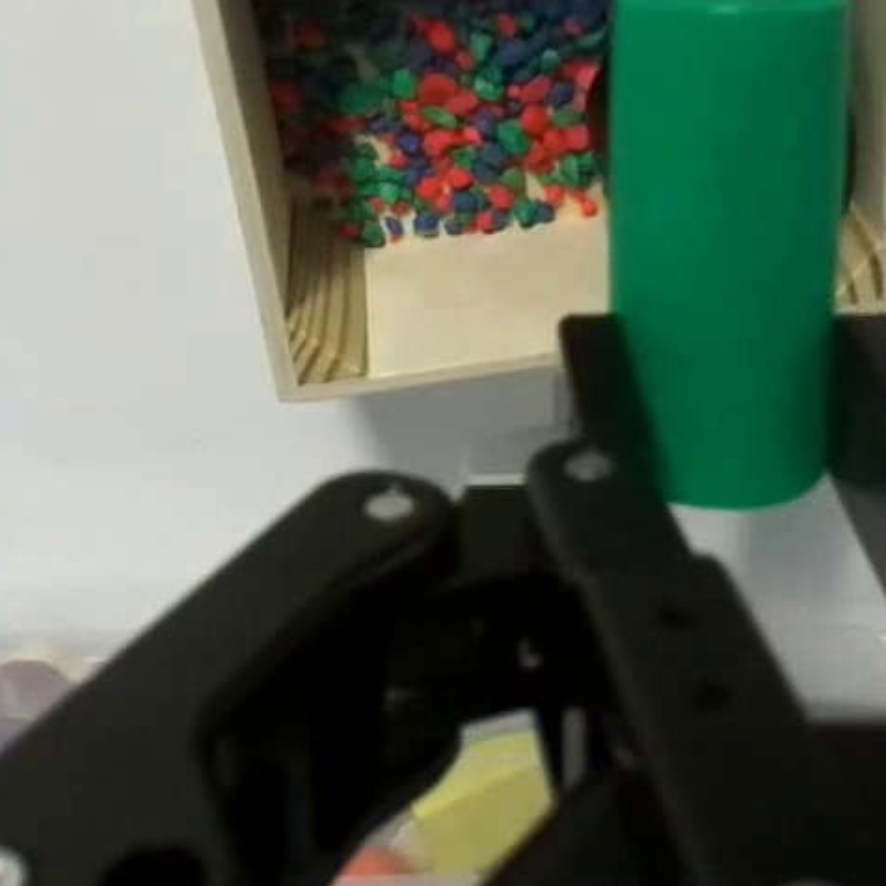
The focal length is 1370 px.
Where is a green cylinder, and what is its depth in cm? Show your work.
Pixel: (728, 110)
Edges: (611, 243), (837, 249)
Size in the image = sqrt((837 - 611)**2 + (249 - 243)**2) = 226 px
Real size ~ 2.7 cm
Distance = focal length * real size / size in the image = 1370 * 2.7 / 226 = 16.4 cm
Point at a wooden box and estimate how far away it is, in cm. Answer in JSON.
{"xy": [421, 311], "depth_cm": 30.6}
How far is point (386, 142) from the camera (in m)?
0.323
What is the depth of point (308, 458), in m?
0.362
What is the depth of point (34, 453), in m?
0.355
